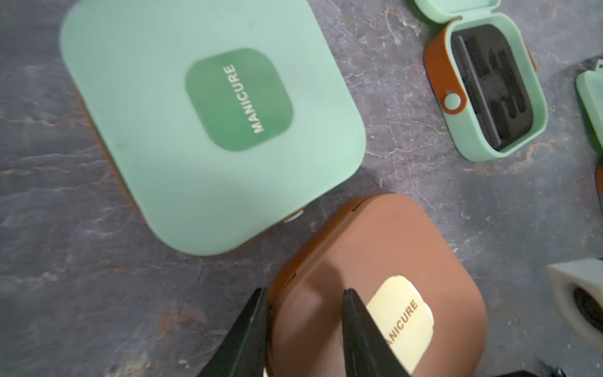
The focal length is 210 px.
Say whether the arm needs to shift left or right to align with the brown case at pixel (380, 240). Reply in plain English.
To reach the brown case at pixel (380, 240), the hand has to go right.

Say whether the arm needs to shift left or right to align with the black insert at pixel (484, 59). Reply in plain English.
To reach the black insert at pixel (484, 59), the hand has to go right.

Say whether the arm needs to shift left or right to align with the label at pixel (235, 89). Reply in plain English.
To reach the label at pixel (235, 89), the hand has to go left.

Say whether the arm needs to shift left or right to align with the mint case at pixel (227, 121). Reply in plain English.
To reach the mint case at pixel (227, 121), the hand has to go left.

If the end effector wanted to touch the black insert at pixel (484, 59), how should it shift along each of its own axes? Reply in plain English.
In the end effector's own frame, reaching the black insert at pixel (484, 59) takes a move of 16.2 centimeters to the right, 9.6 centimeters up and 15.2 centimeters forward.

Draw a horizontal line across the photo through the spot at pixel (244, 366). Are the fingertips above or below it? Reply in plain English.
In the photo, the fingertips are above the spot at pixel (244, 366).

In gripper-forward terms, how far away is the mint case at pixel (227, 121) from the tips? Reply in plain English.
In the gripper's forward direction, the gap from the tips to the mint case at pixel (227, 121) measures 2.9 centimeters.

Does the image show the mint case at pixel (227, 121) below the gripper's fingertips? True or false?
False.

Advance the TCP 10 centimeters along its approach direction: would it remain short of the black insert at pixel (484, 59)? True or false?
True

